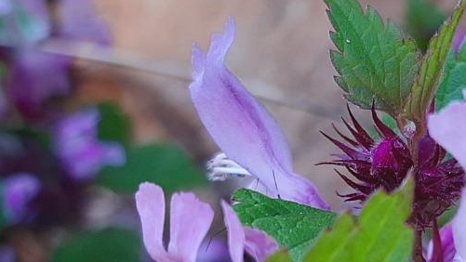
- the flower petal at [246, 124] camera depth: 11.6cm
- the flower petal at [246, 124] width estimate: 0.5cm
